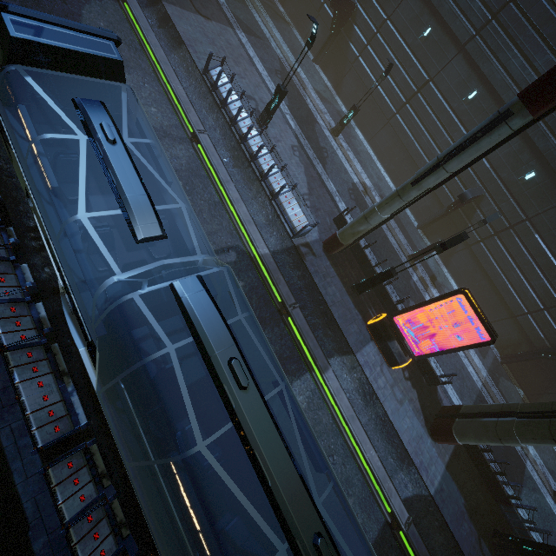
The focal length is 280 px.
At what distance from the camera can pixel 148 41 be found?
48.7 feet

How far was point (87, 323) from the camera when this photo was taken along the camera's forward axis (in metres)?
5.11

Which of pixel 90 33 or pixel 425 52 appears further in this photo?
pixel 425 52

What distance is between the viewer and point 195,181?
13641 mm

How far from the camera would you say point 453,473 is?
13.5 metres

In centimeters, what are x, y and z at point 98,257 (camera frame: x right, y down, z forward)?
(-384, -44, 595)

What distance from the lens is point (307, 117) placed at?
804 inches

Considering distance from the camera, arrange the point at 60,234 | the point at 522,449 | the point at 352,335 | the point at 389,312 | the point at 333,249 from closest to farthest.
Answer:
1. the point at 60,234
2. the point at 352,335
3. the point at 333,249
4. the point at 389,312
5. the point at 522,449

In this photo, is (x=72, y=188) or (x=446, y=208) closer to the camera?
(x=72, y=188)

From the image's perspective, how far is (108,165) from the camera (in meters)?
5.32

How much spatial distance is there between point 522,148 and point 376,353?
16.6 m

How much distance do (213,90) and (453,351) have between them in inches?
702

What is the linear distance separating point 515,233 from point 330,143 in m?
14.4

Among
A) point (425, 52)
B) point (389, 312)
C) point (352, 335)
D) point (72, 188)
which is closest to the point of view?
point (72, 188)

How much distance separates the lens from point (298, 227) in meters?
14.1

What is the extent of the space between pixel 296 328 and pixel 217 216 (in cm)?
654

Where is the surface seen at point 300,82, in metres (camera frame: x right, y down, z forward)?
(1.77, -15.65, 22.20)

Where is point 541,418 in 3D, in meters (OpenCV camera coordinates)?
(10.53, 5.60, 11.10)

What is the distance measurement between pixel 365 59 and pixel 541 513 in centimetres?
3334

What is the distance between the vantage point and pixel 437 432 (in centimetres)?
1340

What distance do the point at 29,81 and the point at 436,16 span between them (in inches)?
993

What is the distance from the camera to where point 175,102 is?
14.8 metres

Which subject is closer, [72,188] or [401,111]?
[72,188]
